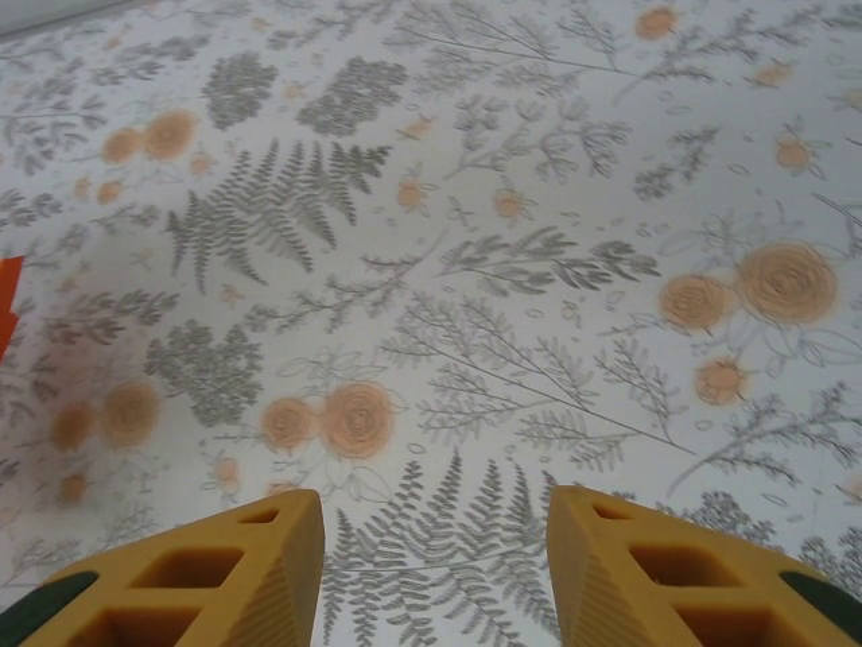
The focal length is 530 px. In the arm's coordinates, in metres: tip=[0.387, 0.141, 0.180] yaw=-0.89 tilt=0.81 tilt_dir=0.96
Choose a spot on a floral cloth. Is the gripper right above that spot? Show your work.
Floral cloth: at (423, 262)
Where the gripper would land: (534, 501)
Offset right in the image ≈ -0.053 m
Offset up in the image ≈ 0.125 m
Image right, in the arm's axes = (cos(yaw), sin(yaw)) = (cos(-0.89), sin(-0.89)) = (0.629, -0.777)
Image up, in the arm's axes = (-sin(yaw), cos(yaw)) = (0.777, 0.629)
Move = offset right × image right + offset up × image up = -0.053 × (0.629, -0.777) + 0.125 × (0.777, 0.629) = (0.064, 0.120) m
Goal = tip + move = (0.387, 0.141) + (0.064, 0.120) = (0.451, 0.261) m
Distance to move = √(0.064² + 0.120²) = 0.136 m
Lined up (within 0.02 m)? 0.136 ≥ 0.02, so no
